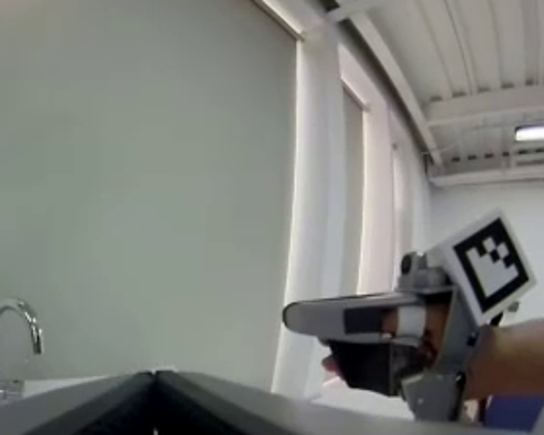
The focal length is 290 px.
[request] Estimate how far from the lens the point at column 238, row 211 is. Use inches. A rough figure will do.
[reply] roughly 47in
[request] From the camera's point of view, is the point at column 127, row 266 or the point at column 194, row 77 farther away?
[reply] the point at column 194, row 77
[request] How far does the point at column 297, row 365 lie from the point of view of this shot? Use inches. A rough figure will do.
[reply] roughly 56in
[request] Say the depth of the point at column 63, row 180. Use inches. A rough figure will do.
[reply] roughly 24in
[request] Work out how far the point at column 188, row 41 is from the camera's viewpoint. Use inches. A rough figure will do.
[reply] roughly 41in
